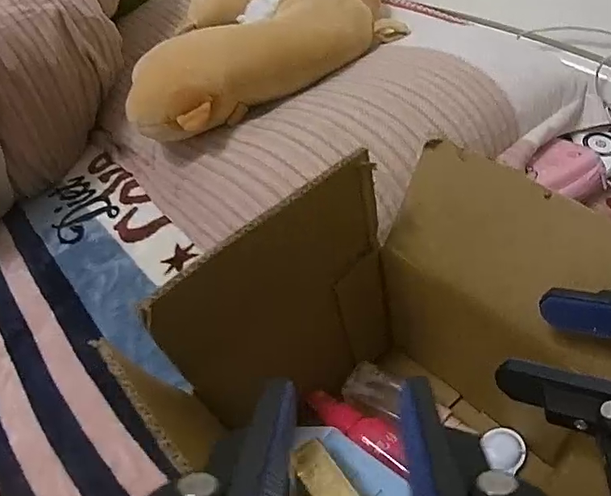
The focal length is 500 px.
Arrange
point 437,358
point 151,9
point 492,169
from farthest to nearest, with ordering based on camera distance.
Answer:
point 151,9 → point 437,358 → point 492,169

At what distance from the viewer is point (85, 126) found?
60.3 centimetres

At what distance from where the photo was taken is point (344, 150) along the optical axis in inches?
15.44

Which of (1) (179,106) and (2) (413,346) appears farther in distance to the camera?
(1) (179,106)

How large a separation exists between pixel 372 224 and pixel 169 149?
0.328 meters

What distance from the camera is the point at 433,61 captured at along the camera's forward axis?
445 millimetres

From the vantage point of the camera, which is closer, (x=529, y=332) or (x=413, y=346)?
(x=529, y=332)

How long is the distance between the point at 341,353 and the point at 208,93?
10.79 inches

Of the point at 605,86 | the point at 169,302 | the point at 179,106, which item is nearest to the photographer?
the point at 169,302

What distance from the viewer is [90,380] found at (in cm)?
38.0

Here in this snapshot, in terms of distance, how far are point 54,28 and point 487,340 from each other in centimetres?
53.3

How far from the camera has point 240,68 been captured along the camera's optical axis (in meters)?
0.449

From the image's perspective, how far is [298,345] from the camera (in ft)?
0.906

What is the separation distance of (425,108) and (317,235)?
0.722 ft

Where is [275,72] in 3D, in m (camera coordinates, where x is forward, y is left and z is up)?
(0.464, 0.032, 0.172)

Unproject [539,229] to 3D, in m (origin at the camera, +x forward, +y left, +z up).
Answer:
(0.215, -0.110, 0.010)

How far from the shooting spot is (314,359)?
29.4 centimetres

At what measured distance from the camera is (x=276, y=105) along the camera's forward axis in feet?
1.581

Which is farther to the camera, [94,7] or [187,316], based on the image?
[94,7]

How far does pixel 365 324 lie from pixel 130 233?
12.04 inches

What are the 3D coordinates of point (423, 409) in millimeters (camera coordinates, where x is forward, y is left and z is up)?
(102, -25, -35)

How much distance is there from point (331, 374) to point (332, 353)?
0.069 ft

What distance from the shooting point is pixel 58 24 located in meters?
0.472
